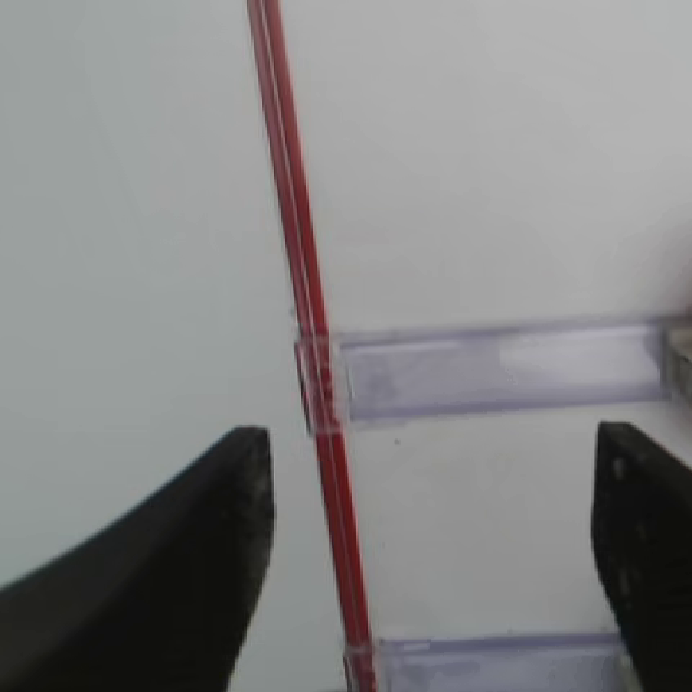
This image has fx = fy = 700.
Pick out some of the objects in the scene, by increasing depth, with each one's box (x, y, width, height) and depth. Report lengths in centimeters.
red strip: [248, 0, 127, 692], 23.4 cm
clear plastic strip: [329, 320, 338, 104], 26.1 cm
clear plastic strip: [376, 634, 247, 58], 29.9 cm

